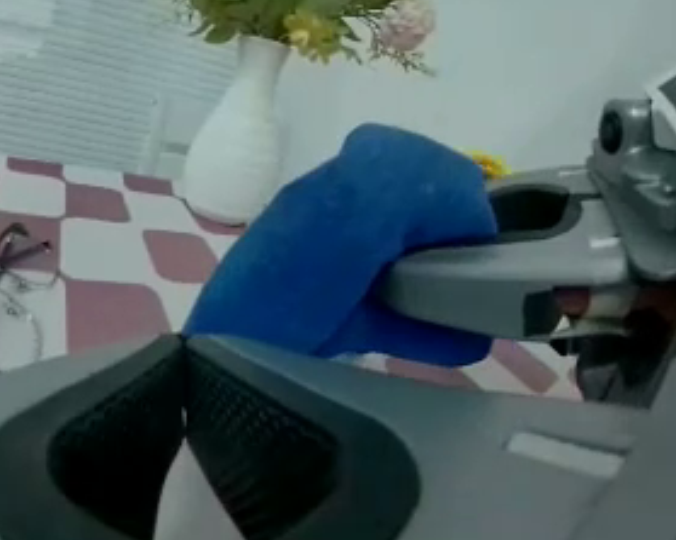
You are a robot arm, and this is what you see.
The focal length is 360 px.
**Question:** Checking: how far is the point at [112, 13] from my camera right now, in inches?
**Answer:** Looking through the camera, the point at [112, 13] is about 20.3 inches away.

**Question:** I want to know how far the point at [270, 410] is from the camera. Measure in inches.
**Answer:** The distance between the lens and the point at [270, 410] is 3.3 inches.

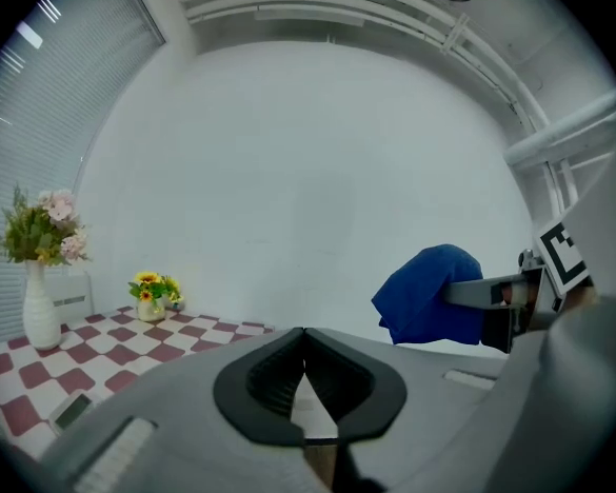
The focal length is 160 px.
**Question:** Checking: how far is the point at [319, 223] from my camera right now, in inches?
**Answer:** Looking through the camera, the point at [319, 223] is about 23.0 inches away.

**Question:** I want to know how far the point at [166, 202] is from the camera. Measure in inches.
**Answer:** The distance between the lens and the point at [166, 202] is 21.8 inches.

